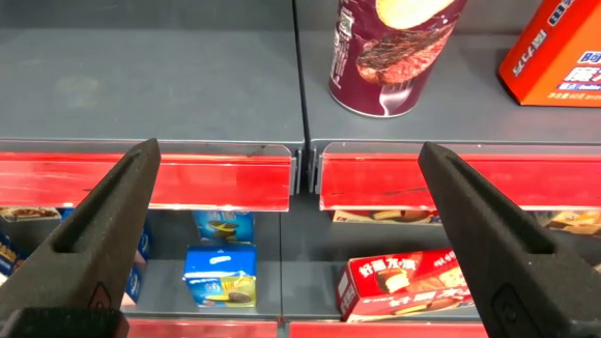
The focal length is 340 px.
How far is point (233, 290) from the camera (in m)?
0.479
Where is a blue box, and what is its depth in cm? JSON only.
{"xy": [220, 265], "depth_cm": 44.8}
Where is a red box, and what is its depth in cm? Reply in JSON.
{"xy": [404, 284], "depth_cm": 45.6}
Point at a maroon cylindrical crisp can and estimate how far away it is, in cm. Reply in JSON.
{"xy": [399, 9], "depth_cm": 17.5}
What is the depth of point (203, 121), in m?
0.231
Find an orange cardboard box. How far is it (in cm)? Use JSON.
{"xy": [551, 64], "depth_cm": 20.8}
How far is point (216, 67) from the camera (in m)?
0.268
